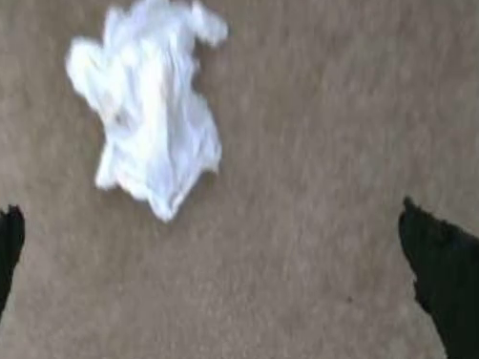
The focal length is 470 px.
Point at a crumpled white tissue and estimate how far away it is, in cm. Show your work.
Position in the image: (149, 95)
Endpoints: (79, 95), (207, 103)
Apparent size = √((207 - 79)² + (103 - 95)²) = 128 px
Real size ≈ 7.8 cm
Distance from the camera = focal length × real size / apparent size = 470 × 7.8 / 128 = 28.6 cm
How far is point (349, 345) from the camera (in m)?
0.29
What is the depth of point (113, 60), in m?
0.28
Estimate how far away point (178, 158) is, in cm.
28.0
